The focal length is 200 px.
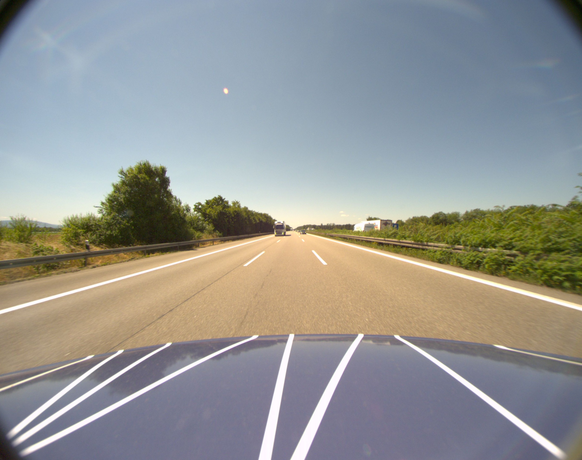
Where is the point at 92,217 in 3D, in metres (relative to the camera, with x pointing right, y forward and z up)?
(-15.13, 15.49, 1.11)

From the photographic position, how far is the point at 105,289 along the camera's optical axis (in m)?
6.29

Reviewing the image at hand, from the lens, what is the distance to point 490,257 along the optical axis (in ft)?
21.9

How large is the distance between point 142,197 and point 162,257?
7.08 meters

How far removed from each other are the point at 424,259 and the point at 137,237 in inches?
891

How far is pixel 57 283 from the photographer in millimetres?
7392

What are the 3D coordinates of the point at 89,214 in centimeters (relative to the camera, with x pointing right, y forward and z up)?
(-1524, 1541, 137)

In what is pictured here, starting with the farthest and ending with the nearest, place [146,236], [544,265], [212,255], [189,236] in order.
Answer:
[189,236], [146,236], [212,255], [544,265]

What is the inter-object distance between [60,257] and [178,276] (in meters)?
7.48

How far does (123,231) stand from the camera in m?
15.9

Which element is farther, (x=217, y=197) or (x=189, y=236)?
(x=217, y=197)

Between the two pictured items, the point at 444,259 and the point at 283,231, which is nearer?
the point at 444,259

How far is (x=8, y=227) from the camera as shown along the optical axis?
33.9ft

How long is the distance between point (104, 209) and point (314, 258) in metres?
18.1

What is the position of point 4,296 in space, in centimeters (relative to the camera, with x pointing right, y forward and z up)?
(-831, 590, -186)

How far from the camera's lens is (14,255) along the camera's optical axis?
31.4 feet

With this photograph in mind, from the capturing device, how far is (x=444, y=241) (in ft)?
28.1

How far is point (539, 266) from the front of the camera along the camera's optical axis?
17.3 ft

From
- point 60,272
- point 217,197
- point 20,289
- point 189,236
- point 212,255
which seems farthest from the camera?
point 217,197

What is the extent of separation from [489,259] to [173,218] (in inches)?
909

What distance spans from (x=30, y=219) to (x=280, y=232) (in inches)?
1672

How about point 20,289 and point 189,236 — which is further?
point 189,236

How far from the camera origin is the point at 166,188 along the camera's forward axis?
1972cm
